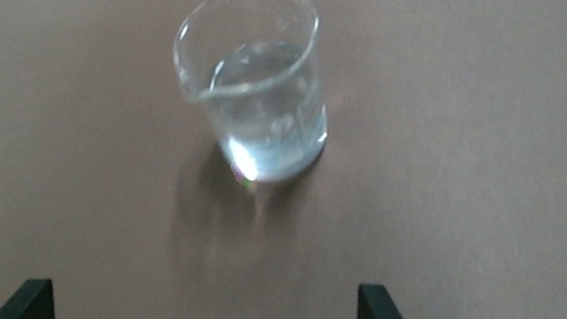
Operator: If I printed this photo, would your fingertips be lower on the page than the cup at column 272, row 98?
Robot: Yes
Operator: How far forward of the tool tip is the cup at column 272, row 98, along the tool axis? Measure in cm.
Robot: 1.5 centimetres
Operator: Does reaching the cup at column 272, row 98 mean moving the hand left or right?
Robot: Right
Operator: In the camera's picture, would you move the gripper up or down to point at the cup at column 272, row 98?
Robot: Up
